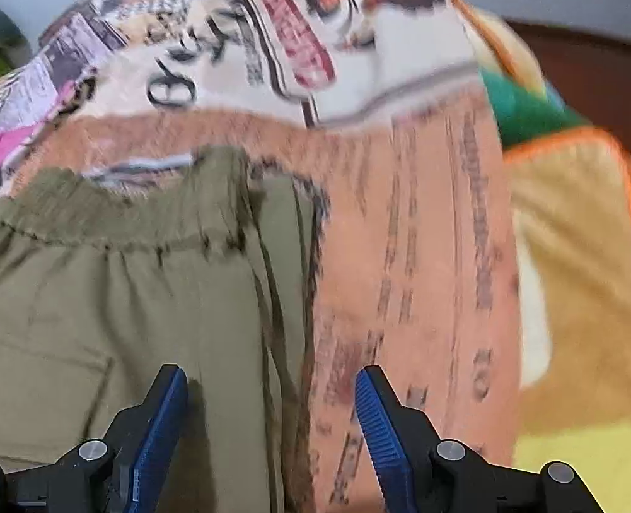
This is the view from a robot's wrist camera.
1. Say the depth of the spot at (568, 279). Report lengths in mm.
Maybe 179 millimeters.
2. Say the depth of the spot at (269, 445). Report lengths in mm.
Maybe 121 millimeters.
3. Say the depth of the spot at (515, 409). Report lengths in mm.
Maybe 144 millimeters.
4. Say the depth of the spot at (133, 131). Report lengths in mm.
Maybe 283 millimeters.
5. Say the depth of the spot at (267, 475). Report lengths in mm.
Maybe 114 millimeters.
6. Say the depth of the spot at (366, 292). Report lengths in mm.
Maybe 190 millimeters.
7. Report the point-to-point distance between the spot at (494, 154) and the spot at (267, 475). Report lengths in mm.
Straight line: 215 millimeters.
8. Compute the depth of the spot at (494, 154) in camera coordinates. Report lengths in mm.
Maybe 220 millimeters.
